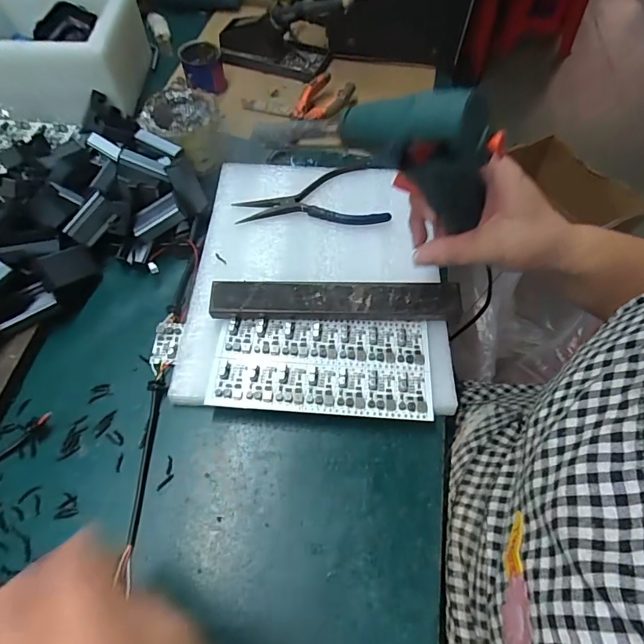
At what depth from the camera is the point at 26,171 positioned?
0.41m

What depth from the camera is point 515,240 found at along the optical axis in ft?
0.99

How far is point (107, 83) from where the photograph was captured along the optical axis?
473 mm

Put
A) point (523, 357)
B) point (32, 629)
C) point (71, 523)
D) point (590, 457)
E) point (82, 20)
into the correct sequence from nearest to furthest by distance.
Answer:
point (32, 629) < point (590, 457) < point (71, 523) < point (82, 20) < point (523, 357)

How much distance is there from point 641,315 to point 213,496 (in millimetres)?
300

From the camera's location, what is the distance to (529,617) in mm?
198

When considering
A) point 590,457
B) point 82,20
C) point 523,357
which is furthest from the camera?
point 523,357

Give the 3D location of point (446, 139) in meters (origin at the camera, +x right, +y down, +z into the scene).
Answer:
(0.071, -0.103, 0.245)

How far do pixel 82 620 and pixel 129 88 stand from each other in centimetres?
53.9

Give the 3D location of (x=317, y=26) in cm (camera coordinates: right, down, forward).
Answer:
(-0.6, -39.0, 57.2)

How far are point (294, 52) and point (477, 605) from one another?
24.63 inches

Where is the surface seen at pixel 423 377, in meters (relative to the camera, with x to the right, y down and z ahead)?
(0.081, 0.044, 0.345)

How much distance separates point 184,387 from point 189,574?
129 millimetres

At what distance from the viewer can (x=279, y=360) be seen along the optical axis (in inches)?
13.82

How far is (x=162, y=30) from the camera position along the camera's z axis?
599 mm

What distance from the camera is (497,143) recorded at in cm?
24.9

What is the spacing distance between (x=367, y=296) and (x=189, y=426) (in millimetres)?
177

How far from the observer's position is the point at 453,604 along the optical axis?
0.30 metres

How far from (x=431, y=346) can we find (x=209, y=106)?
14.24 inches

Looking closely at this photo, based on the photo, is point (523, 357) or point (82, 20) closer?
point (82, 20)

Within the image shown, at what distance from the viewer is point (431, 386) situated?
0.34 m

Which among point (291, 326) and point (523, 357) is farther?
point (523, 357)

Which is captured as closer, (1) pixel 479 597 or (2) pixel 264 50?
(1) pixel 479 597
